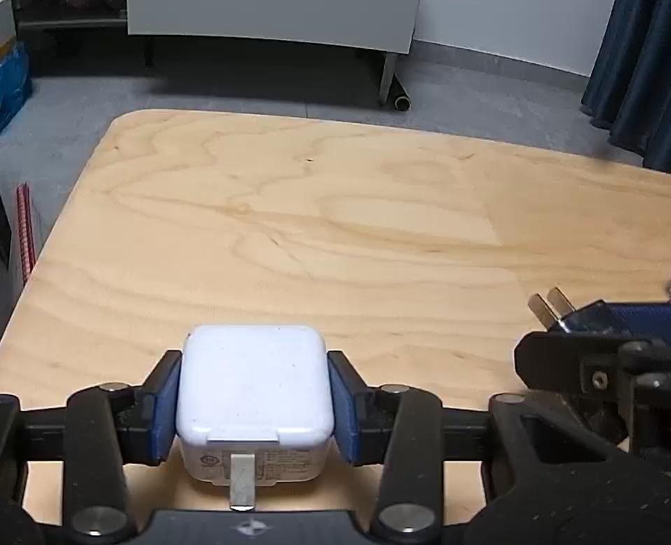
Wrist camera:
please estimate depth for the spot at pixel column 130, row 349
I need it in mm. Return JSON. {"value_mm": 182}
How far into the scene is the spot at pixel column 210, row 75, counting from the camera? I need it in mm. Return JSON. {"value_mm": 1224}
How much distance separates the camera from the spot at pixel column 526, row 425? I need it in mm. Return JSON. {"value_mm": 91}
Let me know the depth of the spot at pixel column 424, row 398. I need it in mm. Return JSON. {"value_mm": 102}
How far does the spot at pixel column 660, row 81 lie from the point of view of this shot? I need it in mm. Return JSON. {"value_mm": 1197}
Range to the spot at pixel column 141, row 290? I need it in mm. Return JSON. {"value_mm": 205}
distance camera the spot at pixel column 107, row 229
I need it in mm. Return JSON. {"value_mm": 228}
